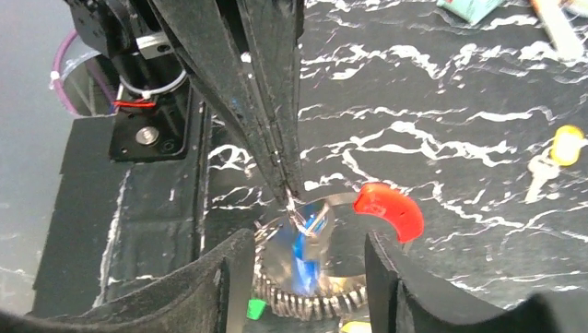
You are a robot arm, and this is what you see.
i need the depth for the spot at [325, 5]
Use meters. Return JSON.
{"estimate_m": 0.490}

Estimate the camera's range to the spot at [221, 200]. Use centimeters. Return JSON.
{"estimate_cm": 35.2}

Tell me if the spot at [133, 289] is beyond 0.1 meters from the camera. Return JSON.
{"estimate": true}

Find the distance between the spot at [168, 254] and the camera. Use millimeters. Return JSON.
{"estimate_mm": 329}

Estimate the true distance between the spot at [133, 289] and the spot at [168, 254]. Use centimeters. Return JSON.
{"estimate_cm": 3.6}

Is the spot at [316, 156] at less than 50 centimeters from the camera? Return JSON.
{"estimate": true}

